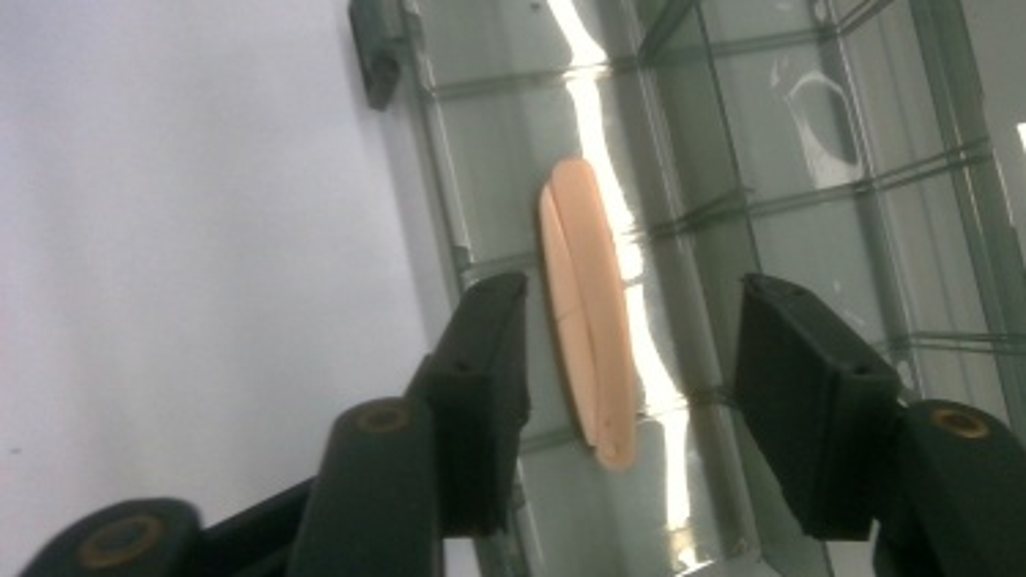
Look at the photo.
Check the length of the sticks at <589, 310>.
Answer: 80 millimeters
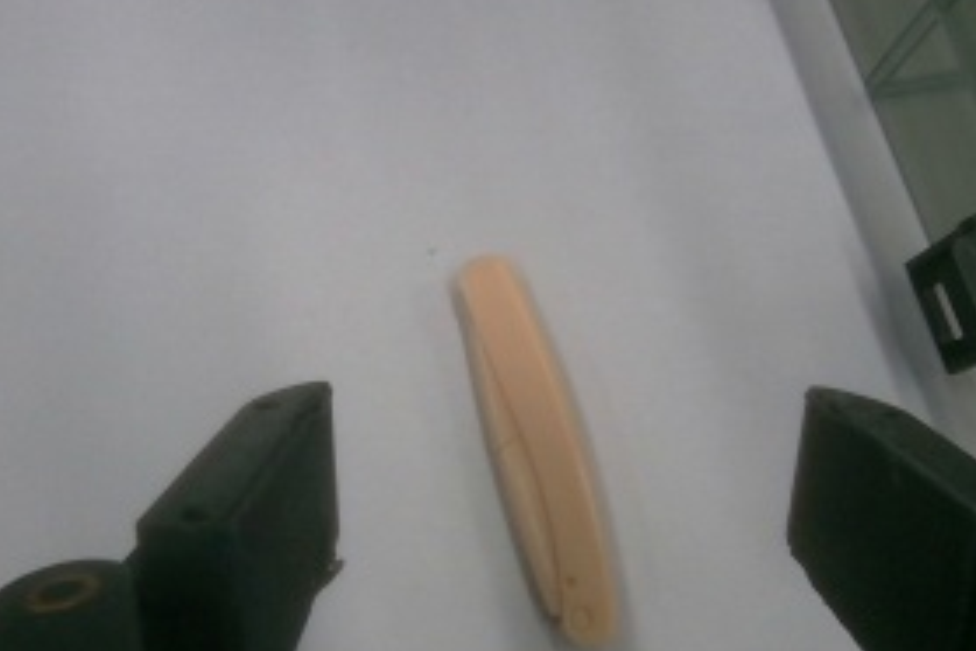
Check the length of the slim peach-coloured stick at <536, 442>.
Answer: 81 millimeters
